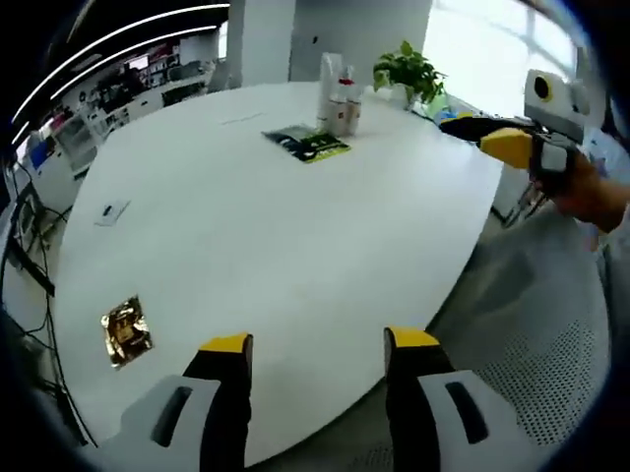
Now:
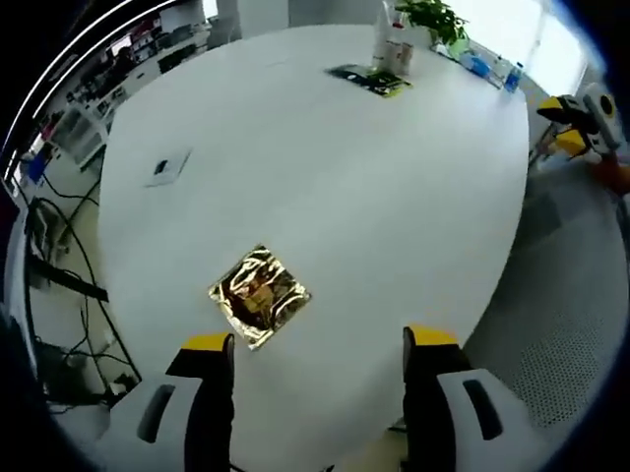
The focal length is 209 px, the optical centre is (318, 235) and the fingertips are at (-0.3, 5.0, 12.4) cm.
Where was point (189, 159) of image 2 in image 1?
[125, 210]
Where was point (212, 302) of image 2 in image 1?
[102, 327]
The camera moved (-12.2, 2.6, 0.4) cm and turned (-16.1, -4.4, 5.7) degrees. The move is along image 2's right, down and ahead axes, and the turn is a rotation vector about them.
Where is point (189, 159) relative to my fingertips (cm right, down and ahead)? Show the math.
Match in image 1: (125, 210)
Lens distortion: too large to triangulate
Depth by eye ≈ 22.0 cm
Right of the camera ≈ -16.7 cm
Down from the camera ≈ -9.9 cm
Offset = (right, down, depth) − fingertips = (-16.7, -9.9, 22.0) − (-0.3, 5.0, 12.4) = (-16.4, -14.9, 9.6) cm
Is that point where the fingertips would close? no
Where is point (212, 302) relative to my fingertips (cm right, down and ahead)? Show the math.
Match in image 1: (102, 327)
Lens distortion: too large to triangulate
Depth by eye ≈ 15.0 cm
Right of the camera ≈ -8.8 cm
Down from the camera ≈ 5.5 cm
Offset = (right, down, depth) − fingertips = (-8.8, 5.5, 15.0) − (-0.3, 5.0, 12.4) = (-8.5, 0.5, 2.6) cm
Is that point where the fingertips would close? no
